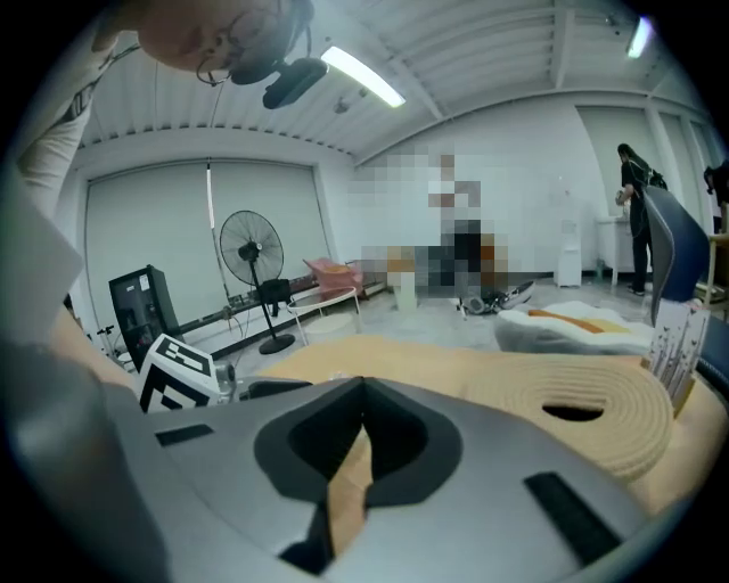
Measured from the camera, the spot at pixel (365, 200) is 11.4 feet away.
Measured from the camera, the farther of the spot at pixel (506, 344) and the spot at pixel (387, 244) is the spot at pixel (387, 244).
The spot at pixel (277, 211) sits 7.8 feet from the camera.
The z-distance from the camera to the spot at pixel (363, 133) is 8.0 feet.
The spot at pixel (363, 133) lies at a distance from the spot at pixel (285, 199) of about 6.1 feet.
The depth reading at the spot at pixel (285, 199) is 8.1 feet.
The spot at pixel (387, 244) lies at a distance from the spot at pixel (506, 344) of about 10.2 feet.
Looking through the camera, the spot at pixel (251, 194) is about 6.7 feet away.
